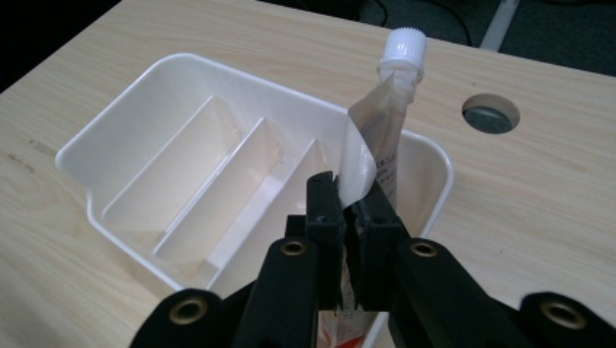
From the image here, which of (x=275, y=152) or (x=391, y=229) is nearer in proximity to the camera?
(x=391, y=229)

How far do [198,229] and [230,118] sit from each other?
0.108 metres

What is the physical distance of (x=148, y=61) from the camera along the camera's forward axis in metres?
0.403

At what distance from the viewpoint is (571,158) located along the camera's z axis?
0.844ft

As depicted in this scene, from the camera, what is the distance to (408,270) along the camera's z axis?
64 mm

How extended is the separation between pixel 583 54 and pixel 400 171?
135.2 cm

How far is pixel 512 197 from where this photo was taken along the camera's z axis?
248 millimetres

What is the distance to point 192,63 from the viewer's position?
0.249 meters

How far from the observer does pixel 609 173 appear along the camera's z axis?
0.247 m

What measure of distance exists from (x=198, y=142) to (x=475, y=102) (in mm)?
265

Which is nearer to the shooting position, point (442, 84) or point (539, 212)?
point (539, 212)

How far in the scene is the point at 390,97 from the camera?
9.8cm

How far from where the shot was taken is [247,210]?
0.893ft

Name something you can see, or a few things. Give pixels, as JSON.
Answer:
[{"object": "spouted pouch", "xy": [378, 138]}]

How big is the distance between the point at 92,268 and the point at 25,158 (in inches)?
7.03

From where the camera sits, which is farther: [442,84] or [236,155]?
[442,84]

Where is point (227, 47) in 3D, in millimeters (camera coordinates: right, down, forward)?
(-101, -159, 395)

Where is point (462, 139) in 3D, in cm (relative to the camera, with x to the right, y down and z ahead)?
(13.8, -3.0, 28.1)
